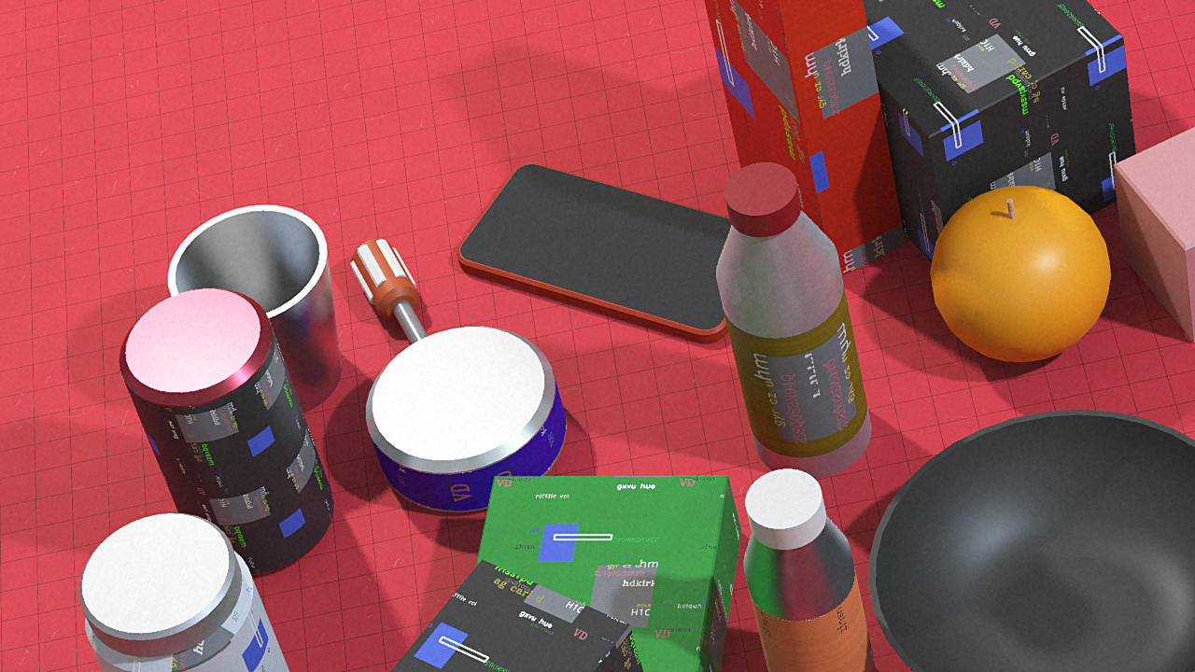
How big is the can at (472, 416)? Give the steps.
True span: about 8.4 cm
Opposite edges: (375, 449), (558, 388)
Apparent span = sqrt((558 - 375)^2 + (449 - 388)^2) = 193 px
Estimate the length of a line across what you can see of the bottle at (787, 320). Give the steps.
True span: about 5.1 cm
Opposite edges: (728, 332), (848, 308)
Apparent span = sqrt((848 - 728)^2 + (332 - 308)^2) = 122 px
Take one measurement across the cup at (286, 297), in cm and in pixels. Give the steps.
True span: about 8.0 cm
Opposite edges: (204, 224), (338, 343)
Apparent span = sqrt((338 - 204)^2 + (343 - 224)^2) = 179 px
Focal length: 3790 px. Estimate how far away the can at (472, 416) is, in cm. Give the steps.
Depth = focal length * true span / apparent span = 3790 * 8.4 / 193 = 165.0 cm
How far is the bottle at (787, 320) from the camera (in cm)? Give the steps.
Depth = focal length * true span / apparent span = 3790 * 5.1 / 122 = 158.4 cm
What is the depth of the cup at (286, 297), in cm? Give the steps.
Depth = focal length * true span / apparent span = 3790 * 8.0 / 179 = 169.4 cm
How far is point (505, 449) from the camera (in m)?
1.64
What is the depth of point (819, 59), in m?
1.62
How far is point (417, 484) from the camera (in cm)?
165.0
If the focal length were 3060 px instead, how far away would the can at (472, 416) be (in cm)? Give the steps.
Depth = focal length * true span / apparent span = 3060 * 8.4 / 193 = 133.2 cm
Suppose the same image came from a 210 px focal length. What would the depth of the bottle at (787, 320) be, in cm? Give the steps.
Depth = focal length * true span / apparent span = 210 * 5.1 / 122 = 8.8 cm
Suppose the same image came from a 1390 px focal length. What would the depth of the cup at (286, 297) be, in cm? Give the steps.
Depth = focal length * true span / apparent span = 1390 * 8.0 / 179 = 62.1 cm
